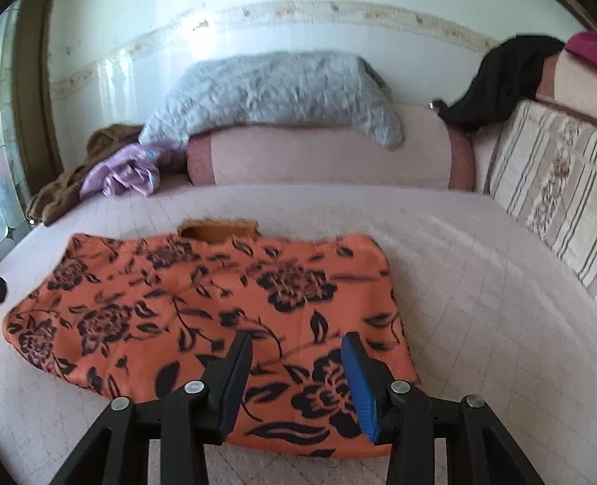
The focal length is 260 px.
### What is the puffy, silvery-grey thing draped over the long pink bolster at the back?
A crumpled quilt or cover

### From point (278, 456), how far is the garment seen at (206, 305) (millimeters)?
Roughly 136 millimeters.

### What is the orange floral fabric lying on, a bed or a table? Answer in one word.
Bed

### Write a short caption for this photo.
A robot gripper reaches toward an orange floral cloth spread out in a bedroom.

### Of the garment seen at (206, 305) and point (388, 458), which is a longer way from the camera?
Farther: the garment seen at (206, 305)

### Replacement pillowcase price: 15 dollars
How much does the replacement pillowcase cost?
15 dollars

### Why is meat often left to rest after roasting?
Resting helps the meat keep more of its juices when it is cut.

